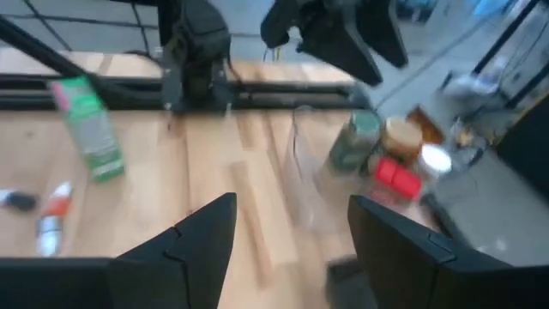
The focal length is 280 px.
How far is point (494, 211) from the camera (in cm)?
170.8
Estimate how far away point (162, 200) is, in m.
0.390
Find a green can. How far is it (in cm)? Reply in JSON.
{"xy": [357, 138], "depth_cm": 42.1}
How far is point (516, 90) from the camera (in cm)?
256.4
